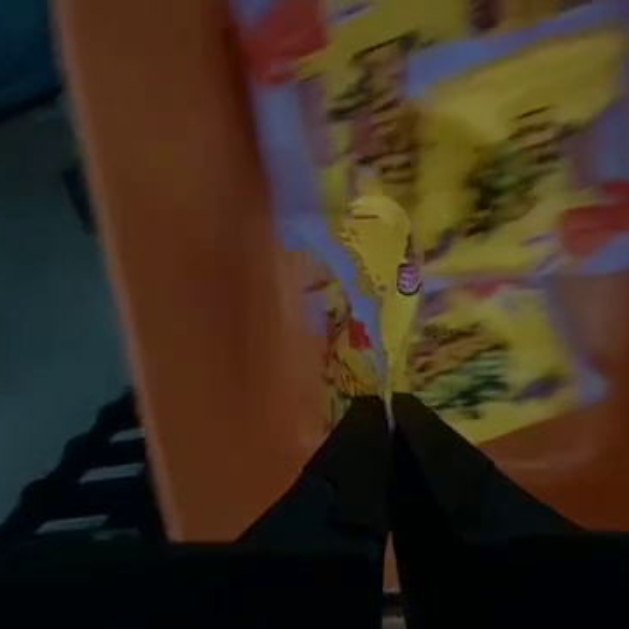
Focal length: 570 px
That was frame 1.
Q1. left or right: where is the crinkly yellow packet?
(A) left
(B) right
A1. B

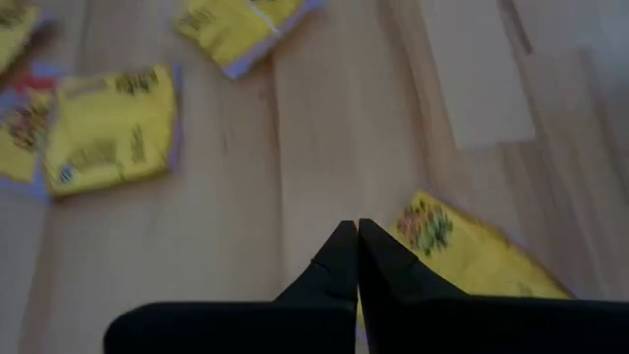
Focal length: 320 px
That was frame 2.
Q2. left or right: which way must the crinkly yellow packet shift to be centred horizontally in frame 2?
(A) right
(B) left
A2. A

